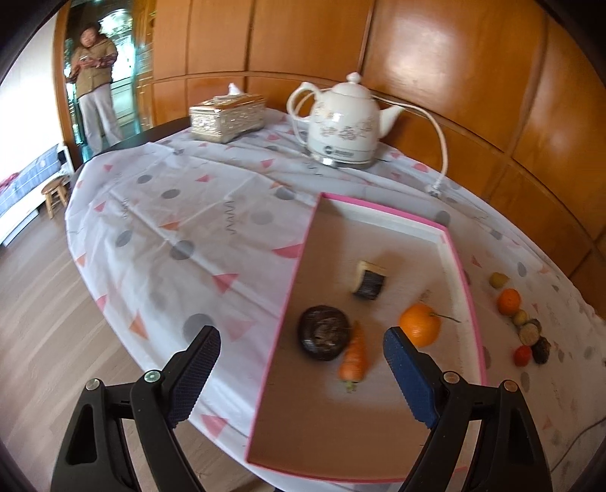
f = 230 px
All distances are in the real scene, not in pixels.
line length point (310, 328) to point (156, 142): 25 in.
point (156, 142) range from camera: 19 in.
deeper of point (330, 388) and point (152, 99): Point (152, 99).
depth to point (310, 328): 7 in.
